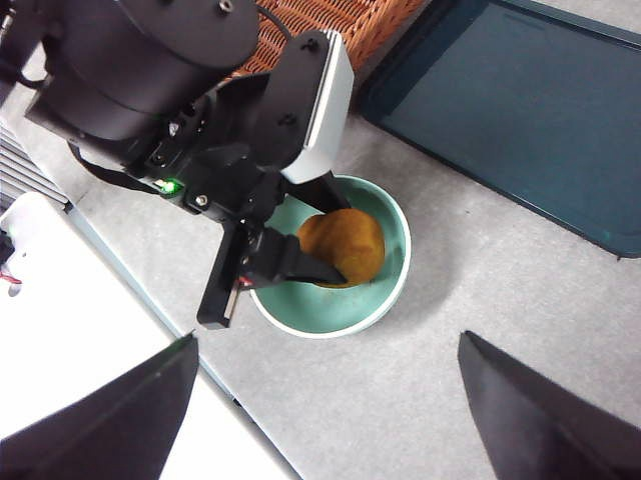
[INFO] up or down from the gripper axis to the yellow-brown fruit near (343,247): Down.
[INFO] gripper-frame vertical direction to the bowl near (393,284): Down.
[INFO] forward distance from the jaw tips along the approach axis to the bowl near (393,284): 0.168 m.
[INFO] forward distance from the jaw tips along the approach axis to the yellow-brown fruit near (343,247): 0.164 m.
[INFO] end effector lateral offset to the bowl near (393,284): 0.043 m right.
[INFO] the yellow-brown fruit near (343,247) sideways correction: 0.009 m right.
